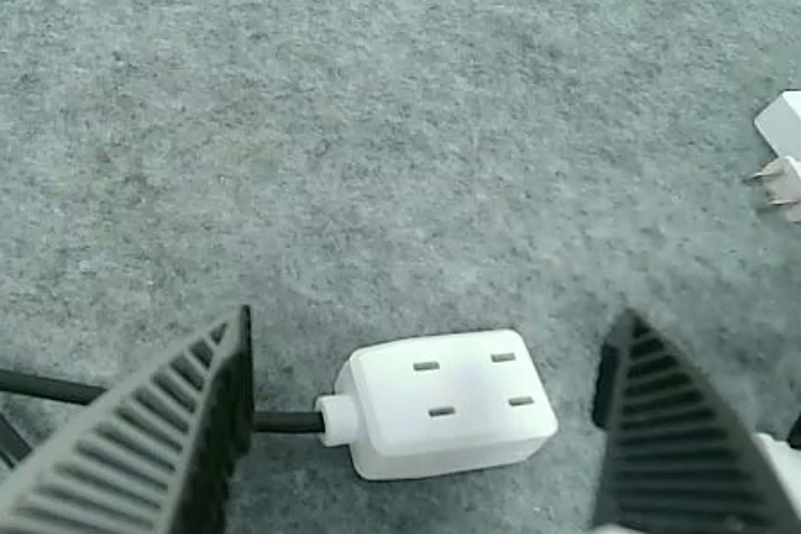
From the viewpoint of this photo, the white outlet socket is 7.5 inches away.
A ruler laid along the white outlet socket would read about 2.2 inches.
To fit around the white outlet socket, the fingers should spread 1.3 inches.
